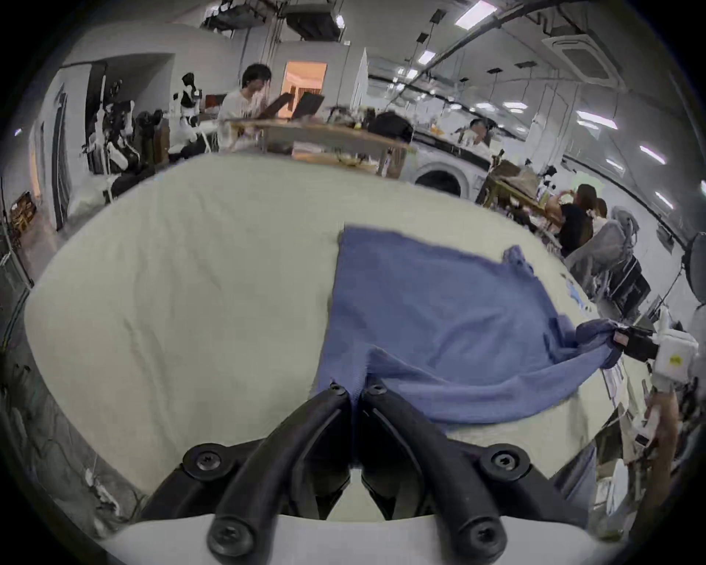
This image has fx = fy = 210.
1. Work out how far the surface at (455, 171) is from the camera's viewpoint. Use metres. Leave out the unit.
1.130
2. Work out how far the surface at (249, 115) is from the camera's viewpoint. Use metres. Leave out the unit.
0.756
3. Work out how far the surface at (390, 159) is from the camera's viewpoint. Use metres. Leave out the unit.
1.170
4. Work out how far the surface at (256, 162) is from the camera's viewpoint. Use metres. Leave out the unit.
0.694
5. Work out how far the surface at (459, 144) is from the camera's viewpoint. Use metres. Leave out the unit.
1.018
